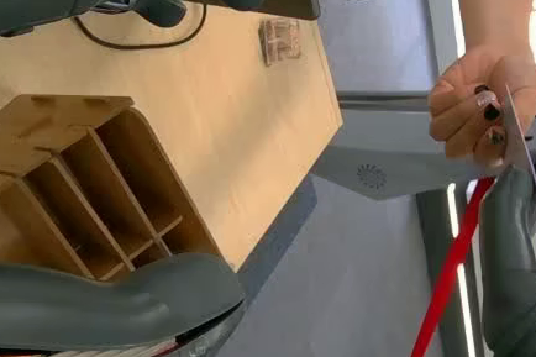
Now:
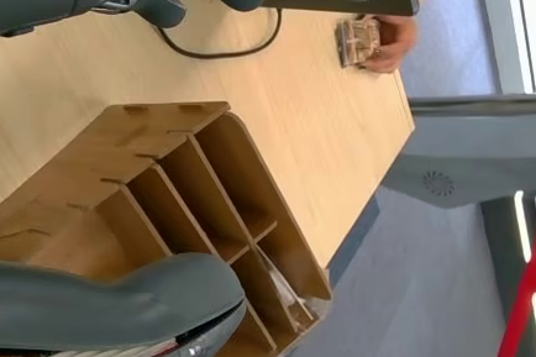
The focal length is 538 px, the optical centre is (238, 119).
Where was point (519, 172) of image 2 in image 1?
[446, 167]
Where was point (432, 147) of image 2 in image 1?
[366, 141]
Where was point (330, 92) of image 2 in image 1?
[254, 88]
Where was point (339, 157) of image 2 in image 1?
[263, 150]
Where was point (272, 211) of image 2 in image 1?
[176, 207]
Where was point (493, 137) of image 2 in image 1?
[424, 133]
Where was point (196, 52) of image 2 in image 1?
[115, 43]
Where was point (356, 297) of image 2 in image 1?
[292, 284]
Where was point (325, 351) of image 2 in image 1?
[259, 336]
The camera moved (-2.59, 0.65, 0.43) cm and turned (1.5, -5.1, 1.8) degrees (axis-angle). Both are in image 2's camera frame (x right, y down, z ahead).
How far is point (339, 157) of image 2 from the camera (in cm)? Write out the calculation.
Same point in image 1: (263, 150)
Lens distortion: small
With the camera's turn undone = (263, 150) rotated by (-1.5, 5.1, -1.8) degrees = (313, 163)
Parallax in x = 313 - 339 = -26 px
Pixels from centre = 313 - 238 = 75 px
Depth = (focal length * move right - pixels from centre * move ahead) / parallax = (538 * (-2.59) - 75 * 0.43) / (-26) = (-1393.42 - 32.25) / (-26) = -1425.67 / (-26) = 54.8 cm
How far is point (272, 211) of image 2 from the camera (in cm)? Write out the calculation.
Same point in image 1: (176, 207)
Lens distortion: small
With the camera's turn undone = (176, 207) rotated by (-1.5, 5.1, -1.8) degrees = (227, 222)
Parallax in x = 227 - 272 = -45 px
Pixels from centre = 227 - 238 = -11 px
Depth = (focal length * move right - pixels from centre * move ahead) / parallax = (538 * (-2.59) - (-11) * 0.43) / (-45) = (-1393.42 - (-4.73)) / (-45) = -1388.69 / (-45) = 30.9 cm
